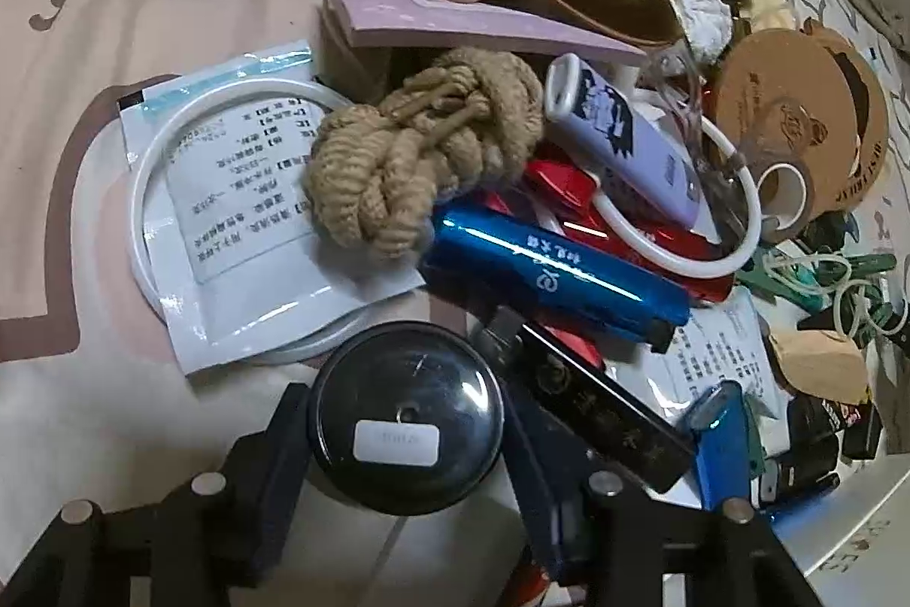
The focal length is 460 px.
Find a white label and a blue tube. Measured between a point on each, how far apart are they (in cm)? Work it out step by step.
White label: at (404, 427), depth ≈ 10.5 cm
Blue tube: at (549, 274), depth ≈ 12.1 cm
Offset across the image ≈ 5.3 cm
Depth offset = 12.1 - 10.5 = 1.6 cm
Distance = √(offset across the image² + depth offset²) = √(5.3² + 1.6²) = 5.5 cm
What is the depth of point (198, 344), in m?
0.108
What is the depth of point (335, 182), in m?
0.101
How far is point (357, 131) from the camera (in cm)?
10.6
